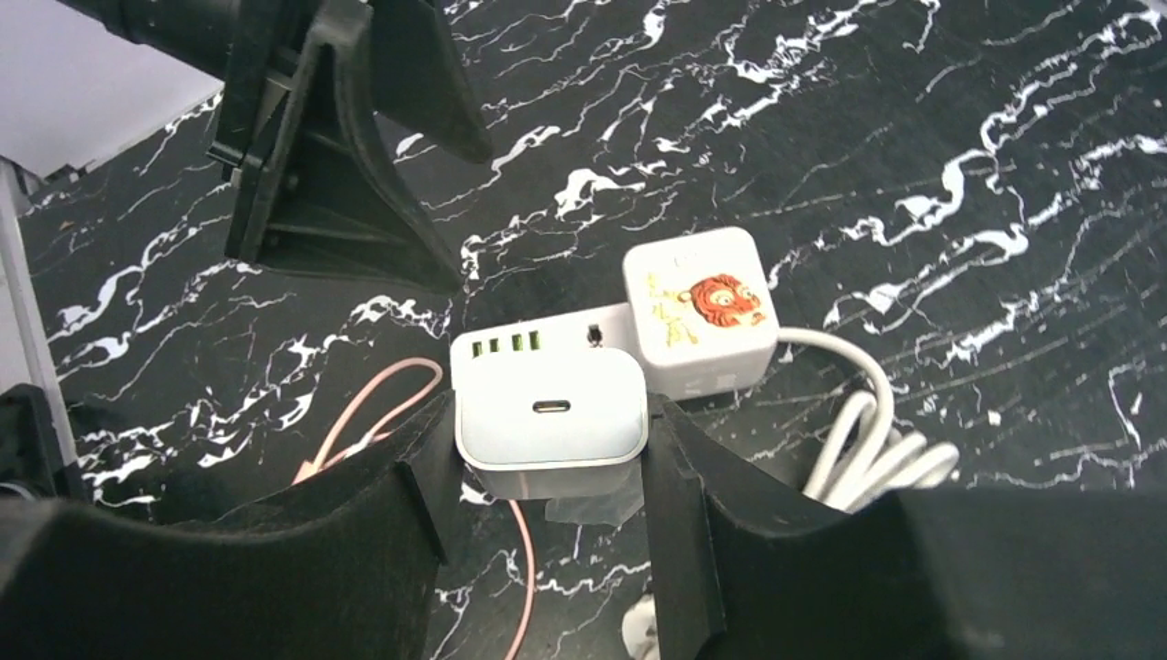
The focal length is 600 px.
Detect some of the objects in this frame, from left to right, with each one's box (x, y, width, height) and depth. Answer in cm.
white power strip: [450, 302, 191, 88], 30.9 cm
white power cable: [778, 327, 181, 186], 26.0 cm

